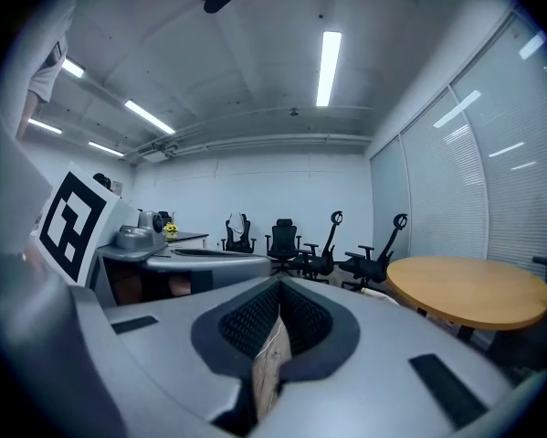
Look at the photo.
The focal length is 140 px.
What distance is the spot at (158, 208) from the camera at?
roughly 148.0 inches
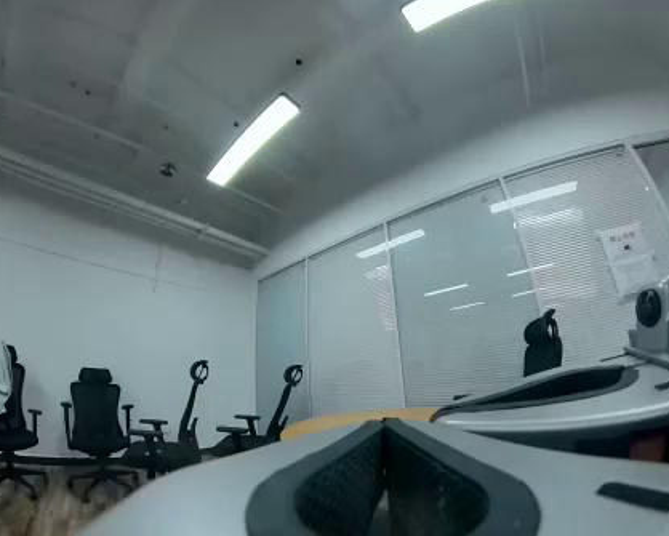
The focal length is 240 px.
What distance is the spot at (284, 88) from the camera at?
roughly 92.0 inches
